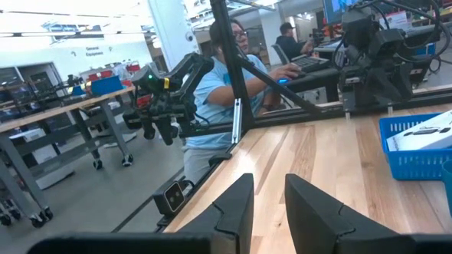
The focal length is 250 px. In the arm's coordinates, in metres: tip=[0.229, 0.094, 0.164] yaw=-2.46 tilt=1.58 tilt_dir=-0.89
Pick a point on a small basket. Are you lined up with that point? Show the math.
Small basket: pixel (416, 165)
Spot straight below the gripper: below the picture
Gap right in the picture ≈ 0.215 m
Gap up in the picture ≈ 0.235 m
Picture right, in the arm's axes = (cos(yaw), sin(yaw)) = (cos(-2.46), sin(-2.46)) = (-0.777, -0.630)
Picture up, in the arm's axes = (-sin(yaw), cos(yaw)) = (0.630, -0.777)
Move = gap right × picture right + gap up × picture up = 0.215 × (-0.777, -0.630) + 0.235 × (0.630, -0.777) = (-0.019, -0.318) m
New position = tip + move = (0.229, 0.094) + (-0.019, -0.318) = (0.210, -0.224) m
Distance to move = √((-0.019)² + (-0.318)²) = 0.319 m
Lined up (within 0.02 m)? 0.319 ≥ 0.02, so no
